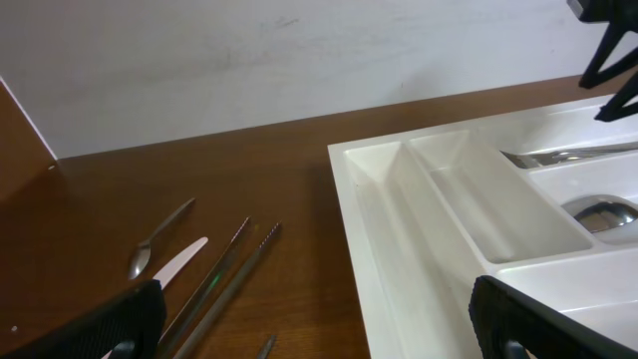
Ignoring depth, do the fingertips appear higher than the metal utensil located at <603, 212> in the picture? No.
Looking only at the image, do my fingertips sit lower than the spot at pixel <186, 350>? No.
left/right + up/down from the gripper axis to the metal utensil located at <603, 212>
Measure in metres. To line the gripper up with the metal utensil located at <603, 212> in its own frame, it should move 0.269 m to the right and 0.089 m down.
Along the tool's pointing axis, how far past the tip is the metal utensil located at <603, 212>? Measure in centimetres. Close to 19.0 cm.
